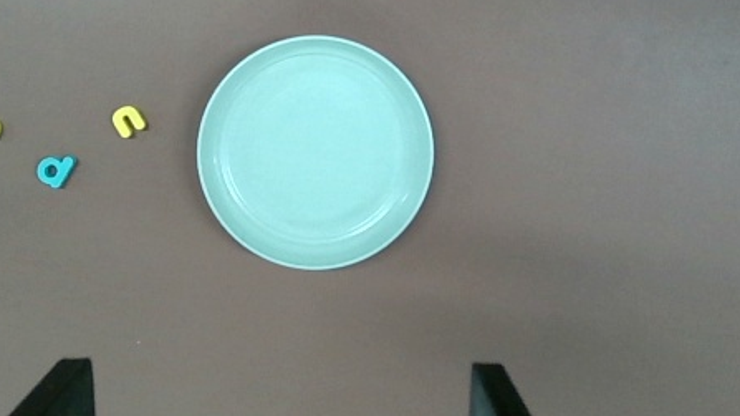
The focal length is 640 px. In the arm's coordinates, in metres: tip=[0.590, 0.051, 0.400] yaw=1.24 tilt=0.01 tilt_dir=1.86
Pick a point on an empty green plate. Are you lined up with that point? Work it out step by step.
Empty green plate: pixel (313, 151)
Going straight down, the gripper lands at: (309, 162)
Error right in the picture ≈ 0.004 m
Error up in the picture ≈ 0.009 m
Picture right, in the arm's axes = (cos(yaw), sin(yaw)) = (cos(1.24), sin(1.24)) = (0.325, 0.946)
Picture up, in the arm's axes = (-sin(yaw), cos(yaw)) = (-0.946, 0.325)
Move = error right × picture right + error up × picture up = 0.004 × (0.325, 0.946) + 0.009 × (-0.946, 0.325) = (-0.007, 0.007) m
Target = tip + move = (0.590, 0.051) + (-0.007, 0.007) = (0.583, 0.058) m
Distance to move = √((-0.007)² + 0.007²) = 0.010 m
Lined up (within 0.02 m)? 0.010 < 0.02, so yes
